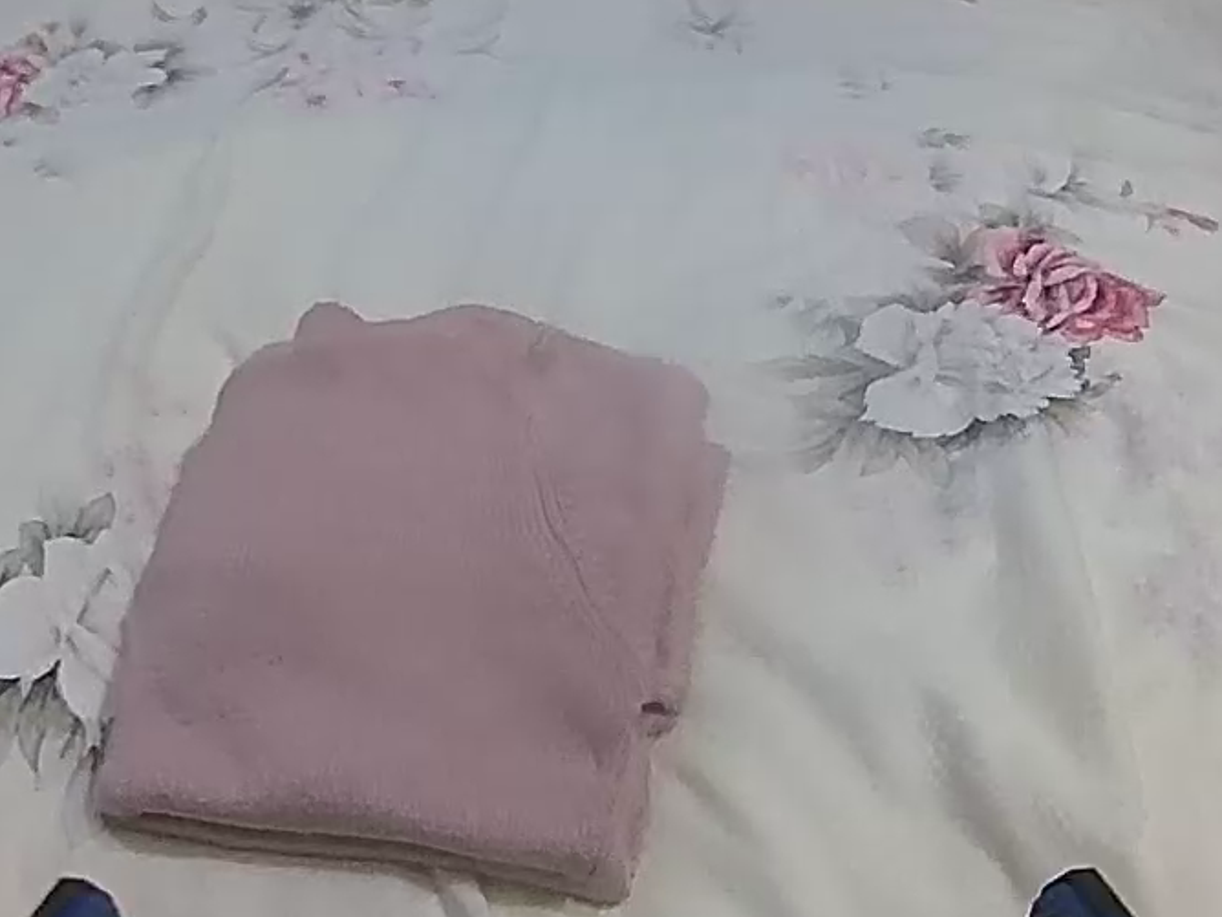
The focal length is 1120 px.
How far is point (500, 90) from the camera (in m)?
0.807
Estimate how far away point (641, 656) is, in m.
0.465
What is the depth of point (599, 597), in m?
0.483
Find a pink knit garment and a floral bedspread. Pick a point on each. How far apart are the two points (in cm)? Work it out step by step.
Pink knit garment: pixel (421, 597), depth ≈ 48.0 cm
Floral bedspread: pixel (1034, 705), depth ≈ 44.6 cm
Difference across the image ≈ 26.5 cm
Depth difference = 48.0 - 44.6 = 3.4 cm
Total distance = √(difference across the image² + depth difference²) = √(26.5² + 3.4²) = 26.7 cm
